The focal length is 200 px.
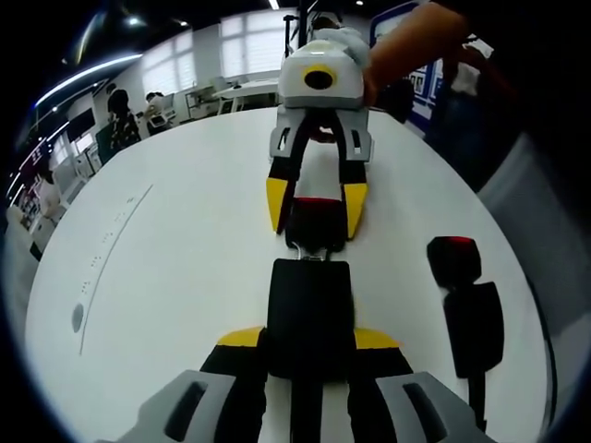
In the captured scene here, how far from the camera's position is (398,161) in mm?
293

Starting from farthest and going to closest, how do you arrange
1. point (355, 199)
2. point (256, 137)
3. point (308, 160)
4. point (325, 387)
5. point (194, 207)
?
point (256, 137)
point (308, 160)
point (194, 207)
point (355, 199)
point (325, 387)

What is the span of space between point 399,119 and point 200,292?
181.3 centimetres

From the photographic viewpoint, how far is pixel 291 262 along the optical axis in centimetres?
12.1

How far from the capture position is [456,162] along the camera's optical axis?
1.964 ft

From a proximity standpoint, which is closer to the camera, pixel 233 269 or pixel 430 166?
pixel 233 269

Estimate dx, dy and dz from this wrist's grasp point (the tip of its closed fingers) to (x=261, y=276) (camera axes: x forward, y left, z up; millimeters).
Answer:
(40, 40, 26)

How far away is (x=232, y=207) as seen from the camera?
211 mm

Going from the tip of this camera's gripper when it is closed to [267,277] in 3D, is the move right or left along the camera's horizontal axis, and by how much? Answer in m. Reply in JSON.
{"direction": "left", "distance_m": 0.035}

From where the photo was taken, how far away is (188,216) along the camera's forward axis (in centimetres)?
20.4

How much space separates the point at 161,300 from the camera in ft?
0.443

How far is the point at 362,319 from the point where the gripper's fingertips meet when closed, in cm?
4.1

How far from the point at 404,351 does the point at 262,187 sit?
0.746 ft

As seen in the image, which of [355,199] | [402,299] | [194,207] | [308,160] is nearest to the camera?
[402,299]

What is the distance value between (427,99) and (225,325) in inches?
85.86

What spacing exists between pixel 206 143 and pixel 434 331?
19.48 inches

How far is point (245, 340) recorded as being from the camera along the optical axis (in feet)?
0.283

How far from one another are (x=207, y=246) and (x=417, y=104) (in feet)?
7.212

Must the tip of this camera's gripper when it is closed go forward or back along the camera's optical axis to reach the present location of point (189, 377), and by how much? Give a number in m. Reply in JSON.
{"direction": "back", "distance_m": 0.065}

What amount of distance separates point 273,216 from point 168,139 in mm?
553

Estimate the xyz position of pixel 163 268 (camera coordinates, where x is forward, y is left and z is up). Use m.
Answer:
(0.158, 0.143, -0.031)

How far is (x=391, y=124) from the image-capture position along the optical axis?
0.454m

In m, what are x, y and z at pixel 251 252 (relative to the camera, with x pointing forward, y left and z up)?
(0.171, 0.049, -0.014)

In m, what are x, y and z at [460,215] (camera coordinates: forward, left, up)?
(0.207, -0.211, 0.029)

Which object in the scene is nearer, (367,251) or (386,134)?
(367,251)

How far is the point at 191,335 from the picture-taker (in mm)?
119
